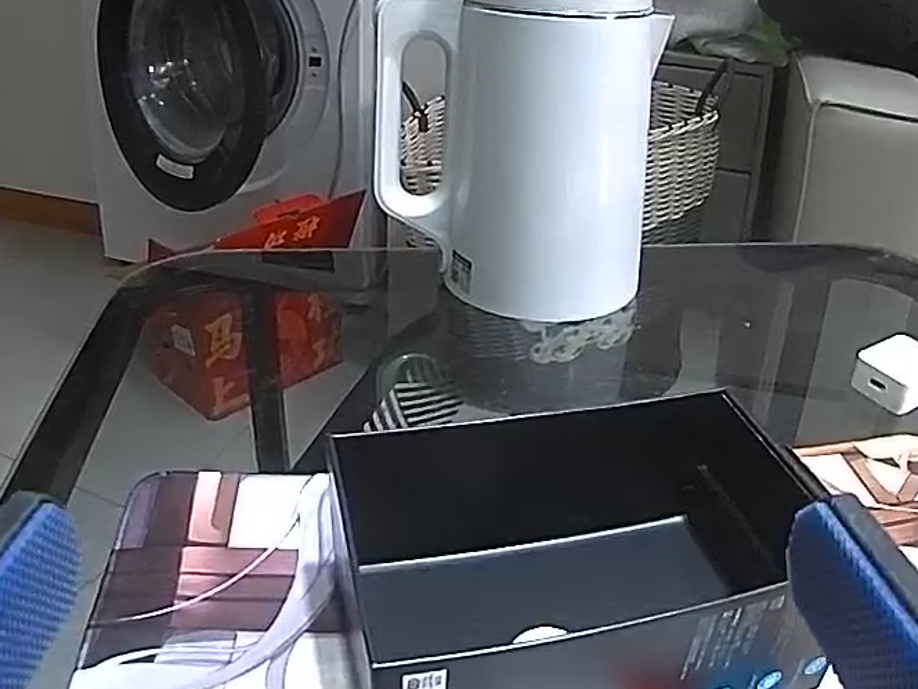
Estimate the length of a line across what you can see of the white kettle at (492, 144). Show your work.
Actual span ~ 18.6 cm
Opposite edges: (374, 135), (647, 156)
Span in pixels = sqrt((647 - 374)**2 + (156 - 135)**2) = 274 px
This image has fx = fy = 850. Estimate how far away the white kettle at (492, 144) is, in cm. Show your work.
Distance = focal length * actual span / span in pixels = 850 * 18.6 / 274 = 57.7 cm
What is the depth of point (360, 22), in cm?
131.2
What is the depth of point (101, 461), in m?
0.42
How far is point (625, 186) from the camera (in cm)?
56.9
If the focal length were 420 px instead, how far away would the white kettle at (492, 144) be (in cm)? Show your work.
Distance = focal length * actual span / span in pixels = 420 * 18.6 / 274 = 28.5 cm
